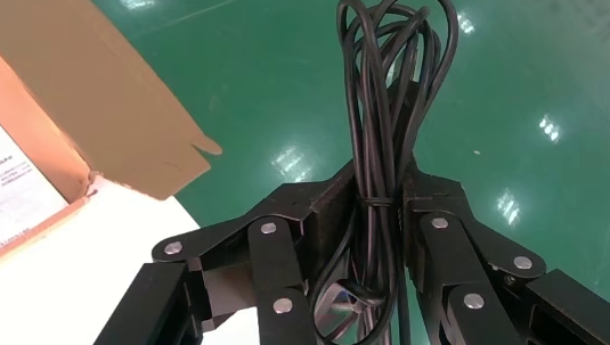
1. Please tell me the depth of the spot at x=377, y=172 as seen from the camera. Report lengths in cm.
13.7 centimetres, roughly.
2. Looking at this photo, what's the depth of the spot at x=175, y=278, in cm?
About 9.9 centimetres from the camera.
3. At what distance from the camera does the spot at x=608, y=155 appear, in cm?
I'd say 106.5 centimetres.
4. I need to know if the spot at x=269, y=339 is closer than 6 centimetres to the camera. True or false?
False
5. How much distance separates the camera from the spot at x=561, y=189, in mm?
About 899 millimetres from the camera.
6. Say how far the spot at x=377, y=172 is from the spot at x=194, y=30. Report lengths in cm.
52.0 centimetres or so.
